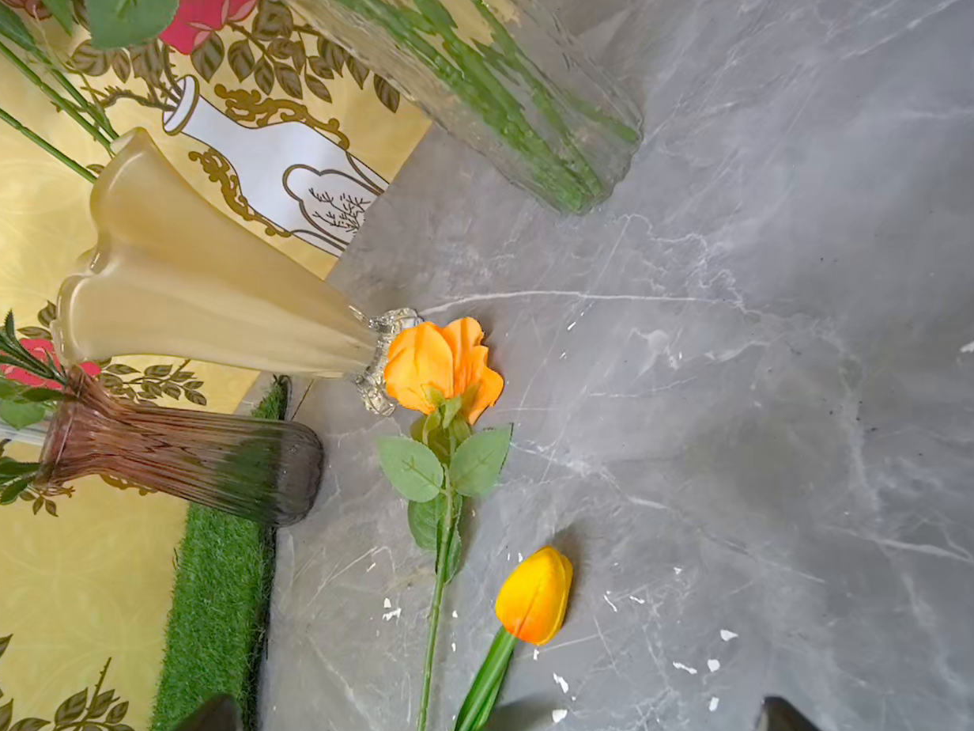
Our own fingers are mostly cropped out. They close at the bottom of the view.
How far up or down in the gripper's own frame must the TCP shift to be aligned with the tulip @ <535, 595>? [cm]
9.7cm down
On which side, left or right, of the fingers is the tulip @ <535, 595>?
right
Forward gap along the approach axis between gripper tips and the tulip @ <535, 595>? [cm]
13.1cm
